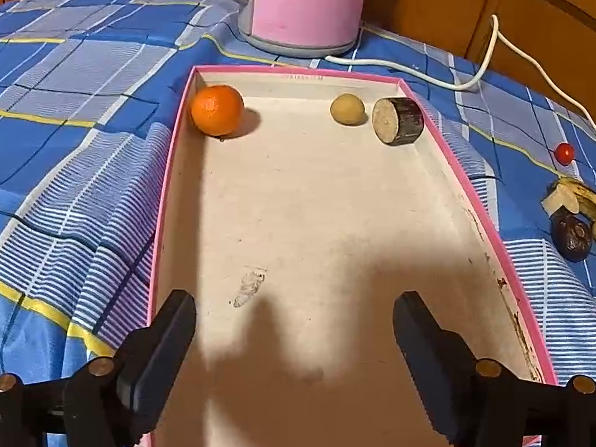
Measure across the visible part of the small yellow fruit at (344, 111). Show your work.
Physical span ≈ 2.9 cm
Edge pixels: (331, 116), (364, 105)
Span in pixels = sqrt((364 - 331)^2 + (116 - 105)^2) = 35 px
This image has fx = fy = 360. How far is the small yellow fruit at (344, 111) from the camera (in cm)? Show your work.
Depth = focal length * physical span / span in pixels = 360 * 2.9 / 35 = 29.8 cm
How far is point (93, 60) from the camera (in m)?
0.336
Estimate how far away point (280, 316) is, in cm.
17.2
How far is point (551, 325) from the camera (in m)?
0.179
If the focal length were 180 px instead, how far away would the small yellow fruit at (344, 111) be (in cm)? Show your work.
Depth = focal length * physical span / span in pixels = 180 * 2.9 / 35 = 14.9 cm
